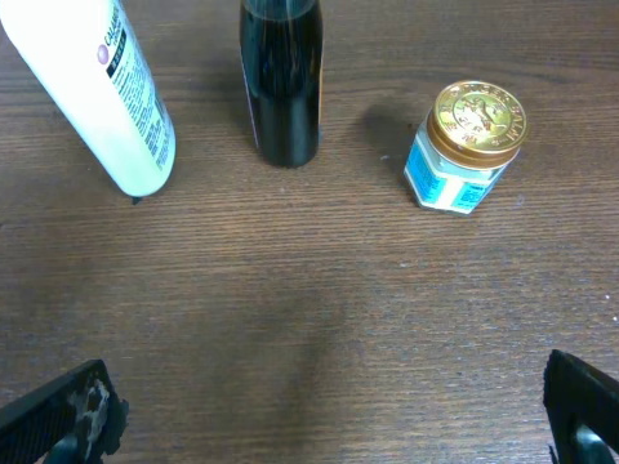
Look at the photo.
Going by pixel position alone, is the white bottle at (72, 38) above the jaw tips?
Yes.
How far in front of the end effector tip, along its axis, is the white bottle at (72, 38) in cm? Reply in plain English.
Looks like 6.9 cm.
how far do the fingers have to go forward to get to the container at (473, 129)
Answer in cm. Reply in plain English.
Roughly 9.4 cm.
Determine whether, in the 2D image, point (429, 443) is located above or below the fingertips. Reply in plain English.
Point (429, 443) appears below the fingertips in the 2D image.
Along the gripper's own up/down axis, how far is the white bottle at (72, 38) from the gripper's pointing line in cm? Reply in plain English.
Looks like 7.2 cm up.
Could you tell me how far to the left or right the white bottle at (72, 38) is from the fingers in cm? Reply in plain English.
Something like 7.4 cm left.
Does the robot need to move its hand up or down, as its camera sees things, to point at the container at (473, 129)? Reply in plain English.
Up, in its own frame.
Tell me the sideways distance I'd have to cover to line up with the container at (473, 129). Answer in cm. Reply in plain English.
6.3 cm right or so.
